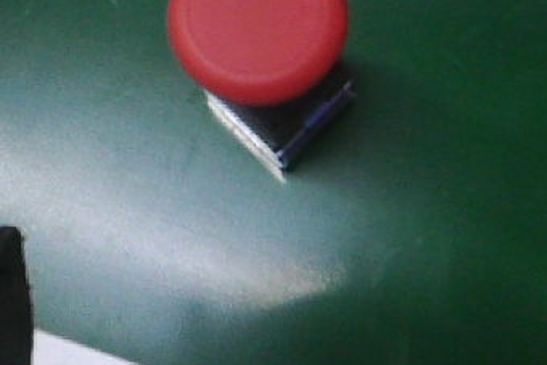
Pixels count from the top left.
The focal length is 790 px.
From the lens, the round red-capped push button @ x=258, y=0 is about 16 cm away.
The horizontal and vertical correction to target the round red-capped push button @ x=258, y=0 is 1 cm to the left and 3 cm up.
